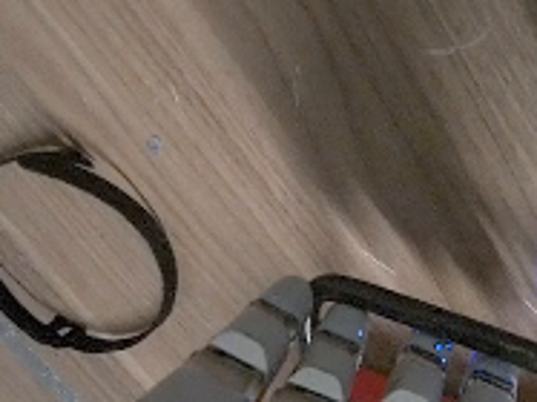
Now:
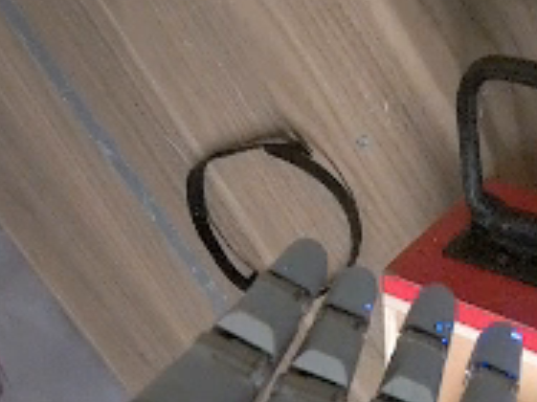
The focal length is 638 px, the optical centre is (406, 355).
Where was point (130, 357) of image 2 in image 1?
out of view
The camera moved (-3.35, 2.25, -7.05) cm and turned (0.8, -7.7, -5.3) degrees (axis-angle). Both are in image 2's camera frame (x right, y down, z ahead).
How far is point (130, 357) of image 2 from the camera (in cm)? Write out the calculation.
Same point in image 1: out of view, so can't triangulate
Estimated depth ≈ 61.8 cm
